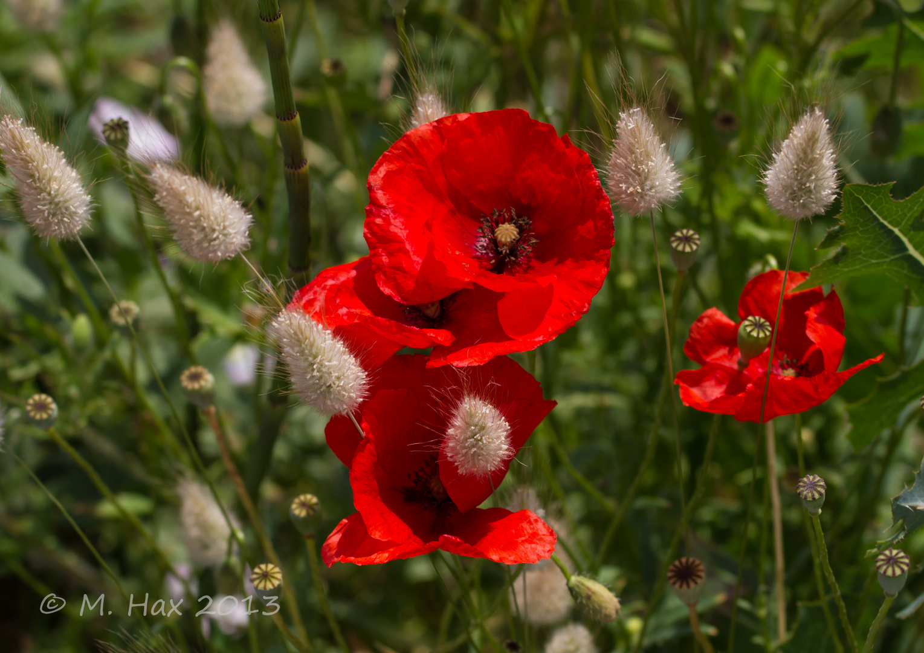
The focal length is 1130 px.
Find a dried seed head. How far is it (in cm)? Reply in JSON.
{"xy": [804, 169], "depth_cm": 28.2}
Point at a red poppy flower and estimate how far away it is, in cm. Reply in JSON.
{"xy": [410, 324], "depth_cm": 32.1}
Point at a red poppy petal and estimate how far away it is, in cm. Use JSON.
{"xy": [501, 537], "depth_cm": 28.0}
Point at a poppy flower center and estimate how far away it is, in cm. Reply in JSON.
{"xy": [504, 242], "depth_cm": 31.3}
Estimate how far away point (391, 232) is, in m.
0.300
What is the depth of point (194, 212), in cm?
30.1
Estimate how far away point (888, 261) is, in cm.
32.1
